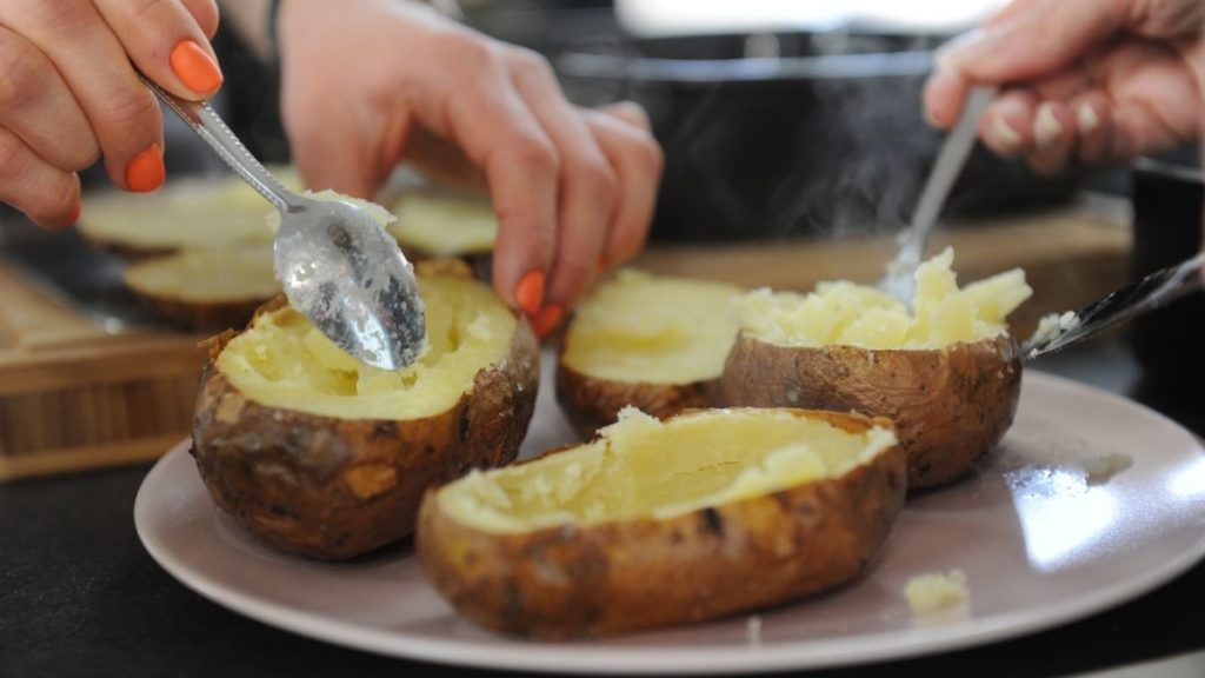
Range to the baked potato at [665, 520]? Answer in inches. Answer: Measured from the camera, the baked potato at [665, 520] is 16.0 inches away.
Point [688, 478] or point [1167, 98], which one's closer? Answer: Point [1167, 98] and point [688, 478] differ in depth, and the closer of them is point [688, 478].
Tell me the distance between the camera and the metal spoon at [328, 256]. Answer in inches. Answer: The distance from the camera to the metal spoon at [328, 256] is 18.8 inches.
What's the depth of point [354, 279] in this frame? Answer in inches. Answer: The depth of point [354, 279] is 18.7 inches.
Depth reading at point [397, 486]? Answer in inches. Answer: The distance from the camera to point [397, 486] is 17.6 inches.
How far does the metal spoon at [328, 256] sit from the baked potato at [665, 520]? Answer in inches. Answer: In the real scene, the baked potato at [665, 520] and the metal spoon at [328, 256] are separated by 4.8 inches, point to point.
